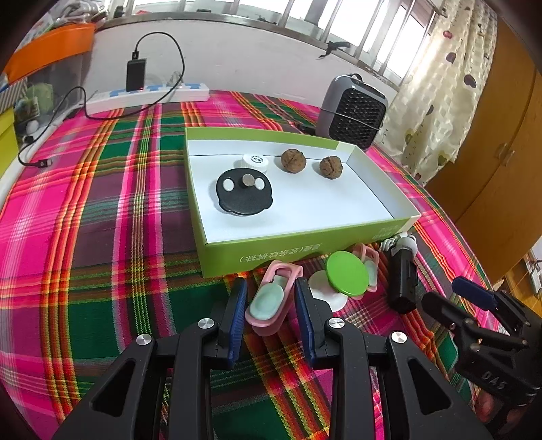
The green box at column 305, row 246 from the grey fan heater at column 352, row 114, distance?
1. 0.18m
2. 0.42m
3. 0.27m
Answer: 3
is the charger at column 135, row 75 further away than 0.6m from cam
1. No
2. Yes
Answer: 1
Where along the depth axis is the point at column 330, row 303, counting from the camera?
1. 0.04m
2. 0.07m
3. 0.13m
Answer: 3
Checking: how far is the white cap at column 256, row 160 from my camera right now?
1. 0.10m
2. 0.19m
3. 0.66m
4. 0.35m
Answer: 2
Determine whether the green lid at column 347, row 274 or the black cylinder at column 401, row 279 is closer to the camera.
1. the black cylinder
2. the green lid
Answer: 2
Camera-to-pink clip at column 272, row 298 range?
1. 0.05m
2. 0.10m
Answer: 2
How far into the scene is the green box at column 305, row 246, counting from the camera?
1. 0.13m
2. 1.08m
3. 0.54m
4. 0.27m
Answer: 1
